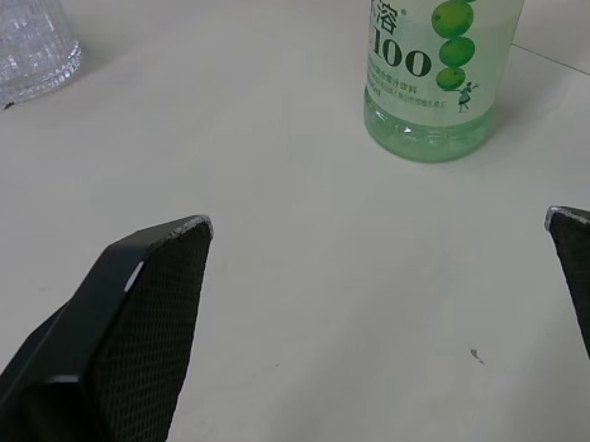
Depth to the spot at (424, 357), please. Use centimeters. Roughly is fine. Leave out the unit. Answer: 17
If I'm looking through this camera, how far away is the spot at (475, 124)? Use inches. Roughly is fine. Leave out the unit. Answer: 9
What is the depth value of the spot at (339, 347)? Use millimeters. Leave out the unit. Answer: 177
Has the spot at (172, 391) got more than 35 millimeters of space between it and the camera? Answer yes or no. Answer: Yes
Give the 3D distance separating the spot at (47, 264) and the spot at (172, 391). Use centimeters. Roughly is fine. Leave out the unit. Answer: 15
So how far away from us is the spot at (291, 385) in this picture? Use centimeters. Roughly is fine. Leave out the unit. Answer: 17
